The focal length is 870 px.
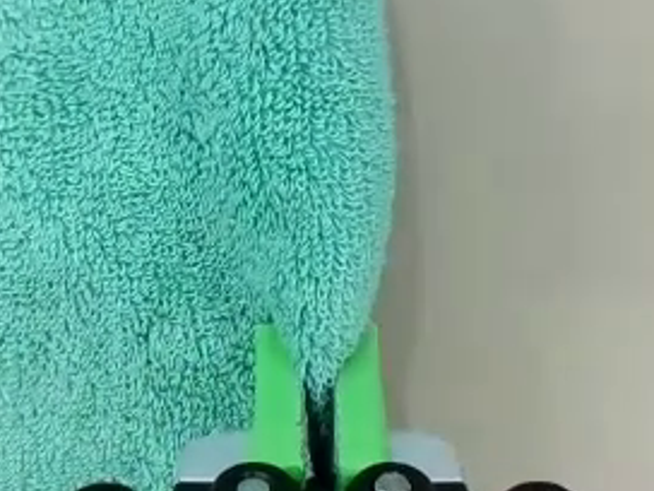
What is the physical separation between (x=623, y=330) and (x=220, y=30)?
4.48 inches

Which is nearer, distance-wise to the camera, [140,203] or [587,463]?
[140,203]

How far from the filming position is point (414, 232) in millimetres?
183

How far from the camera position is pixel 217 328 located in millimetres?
152

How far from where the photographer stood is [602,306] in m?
0.190

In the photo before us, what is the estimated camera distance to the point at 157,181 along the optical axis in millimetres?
149

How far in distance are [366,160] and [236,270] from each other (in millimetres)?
30

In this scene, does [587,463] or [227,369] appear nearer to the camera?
[227,369]

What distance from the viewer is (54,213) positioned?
15.2cm

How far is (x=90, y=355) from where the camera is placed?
15.5cm

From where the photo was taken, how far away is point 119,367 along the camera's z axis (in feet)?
0.508

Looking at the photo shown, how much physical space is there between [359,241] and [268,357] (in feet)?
0.077

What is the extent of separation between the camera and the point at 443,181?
18.3cm

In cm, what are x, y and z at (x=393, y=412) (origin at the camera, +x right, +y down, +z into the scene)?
(1.4, 3.6, 18.6)

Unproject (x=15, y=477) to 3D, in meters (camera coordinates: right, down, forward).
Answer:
(-0.059, 0.046, 0.158)

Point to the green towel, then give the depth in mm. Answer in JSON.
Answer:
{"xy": [8, 234], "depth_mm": 153}

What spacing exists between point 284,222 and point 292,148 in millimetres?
12
